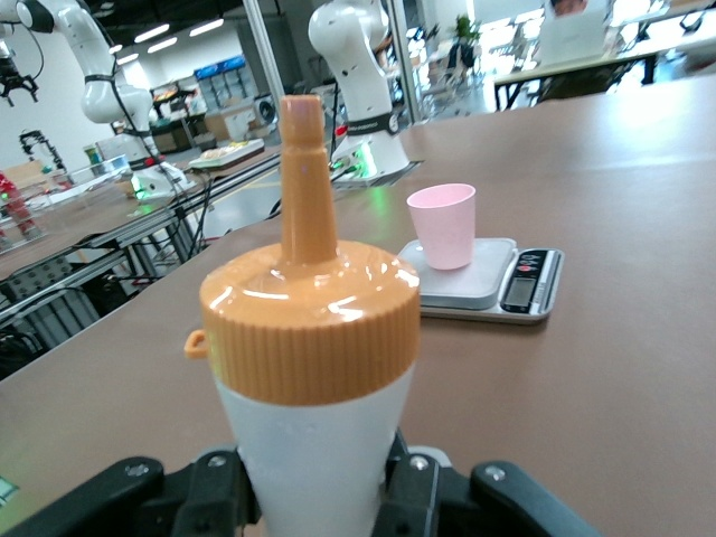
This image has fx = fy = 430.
Input: Which way in the image would the bottle at [311, 316] need to slide to cover the pink cup, left or right?
(A) right
(B) left
Output: A
Input: Working up from the photo's lower edge, would the pink cup be met later than the bottle at [311, 316]?
(A) yes
(B) no
Output: A
Input: Trimming the picture strip by strip from its top, does the bottle at [311, 316] survive longer than the pink cup?
(A) no
(B) yes
Output: B
Input: Turn the picture a quarter turn counterclockwise: would the bottle at [311, 316] be below or above the pink cup?
(A) above
(B) below
Output: B
Input: If a function returns true when its first argument is nearer the camera, does `check(the pink cup, the bottle at [311, 316])` return true?
(A) no
(B) yes
Output: A
Input: If a grayscale depth render shows close things white and distant things black, which would be blacker, the bottle at [311, 316] or the pink cup?
(A) the bottle
(B) the pink cup
Output: B
